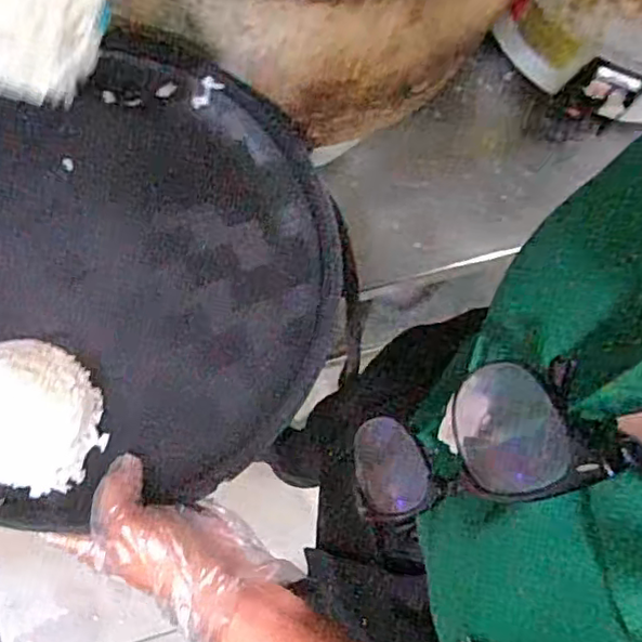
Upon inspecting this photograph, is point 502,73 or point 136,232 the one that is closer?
point 136,232

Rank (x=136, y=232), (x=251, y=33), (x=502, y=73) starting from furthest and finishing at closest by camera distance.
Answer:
1. (x=502, y=73)
2. (x=251, y=33)
3. (x=136, y=232)

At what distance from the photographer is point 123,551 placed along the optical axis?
323 millimetres

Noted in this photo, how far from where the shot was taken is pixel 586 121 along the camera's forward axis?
36.42 inches

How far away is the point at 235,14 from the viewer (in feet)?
1.594

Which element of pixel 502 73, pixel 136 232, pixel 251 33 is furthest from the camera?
pixel 502 73

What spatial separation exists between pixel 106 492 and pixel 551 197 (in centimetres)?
71.5

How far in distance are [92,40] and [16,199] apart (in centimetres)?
17.0

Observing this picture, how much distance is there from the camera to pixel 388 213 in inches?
33.04

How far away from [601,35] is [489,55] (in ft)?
0.540

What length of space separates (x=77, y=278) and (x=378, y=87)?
12.08 inches

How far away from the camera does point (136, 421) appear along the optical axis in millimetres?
394

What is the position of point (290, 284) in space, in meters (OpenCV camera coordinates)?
(-0.026, -0.022, 0.455)

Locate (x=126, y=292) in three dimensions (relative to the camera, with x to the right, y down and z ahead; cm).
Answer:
(-13.7, -1.9, 43.2)

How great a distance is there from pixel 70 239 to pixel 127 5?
7.10 inches

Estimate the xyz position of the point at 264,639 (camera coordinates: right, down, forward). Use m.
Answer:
(-0.031, 0.171, 0.325)

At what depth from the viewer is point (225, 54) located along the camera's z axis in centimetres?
51.6

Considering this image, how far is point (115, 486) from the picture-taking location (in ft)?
1.117

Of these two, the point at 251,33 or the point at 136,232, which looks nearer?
the point at 136,232

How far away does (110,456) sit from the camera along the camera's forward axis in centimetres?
37.7

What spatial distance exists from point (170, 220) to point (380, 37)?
0.208m

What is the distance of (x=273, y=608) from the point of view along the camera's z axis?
33.7 cm
